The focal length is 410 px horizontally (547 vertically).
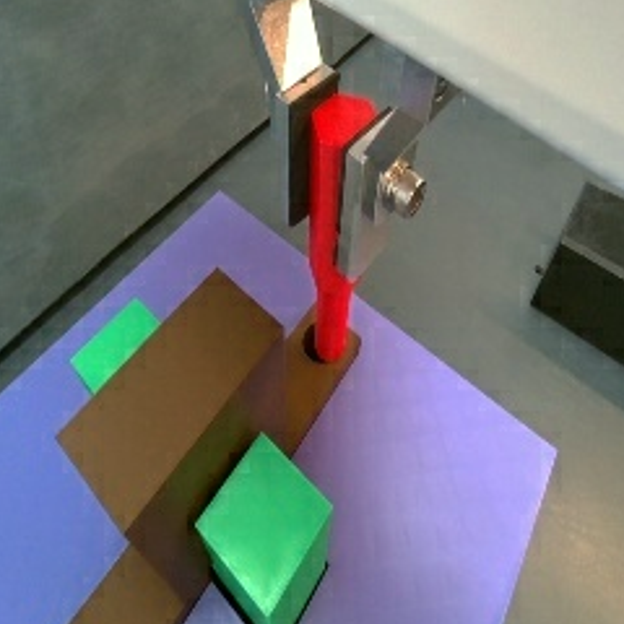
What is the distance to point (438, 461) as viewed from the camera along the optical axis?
0.624 ft

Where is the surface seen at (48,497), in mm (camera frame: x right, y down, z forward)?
(-118, 62, 178)

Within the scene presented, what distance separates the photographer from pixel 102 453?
106 mm

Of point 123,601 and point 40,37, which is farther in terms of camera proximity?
point 40,37

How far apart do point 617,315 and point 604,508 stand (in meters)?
0.094

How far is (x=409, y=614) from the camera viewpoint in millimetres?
160

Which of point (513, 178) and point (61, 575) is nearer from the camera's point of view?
point (61, 575)

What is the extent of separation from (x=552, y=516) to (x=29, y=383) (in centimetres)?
29.0

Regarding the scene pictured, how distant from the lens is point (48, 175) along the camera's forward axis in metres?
0.290

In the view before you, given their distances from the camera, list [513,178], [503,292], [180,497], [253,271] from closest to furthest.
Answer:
[180,497], [253,271], [503,292], [513,178]

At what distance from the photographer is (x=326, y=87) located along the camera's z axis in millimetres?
138

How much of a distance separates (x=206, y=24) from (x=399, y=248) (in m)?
0.233

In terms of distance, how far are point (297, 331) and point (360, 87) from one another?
12.41 inches

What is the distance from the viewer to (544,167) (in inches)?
15.25

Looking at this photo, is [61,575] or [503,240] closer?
[61,575]

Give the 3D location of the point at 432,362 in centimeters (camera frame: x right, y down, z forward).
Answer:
(6.4, 2.0, 21.6)

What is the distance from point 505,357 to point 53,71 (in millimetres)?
361

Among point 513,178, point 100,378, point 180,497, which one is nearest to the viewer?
point 180,497

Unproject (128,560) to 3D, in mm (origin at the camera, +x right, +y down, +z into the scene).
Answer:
(-71, 73, 156)

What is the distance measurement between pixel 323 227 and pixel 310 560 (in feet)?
0.276

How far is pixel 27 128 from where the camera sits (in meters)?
0.283

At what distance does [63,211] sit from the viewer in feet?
0.970

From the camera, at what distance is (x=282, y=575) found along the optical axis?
0.115 m
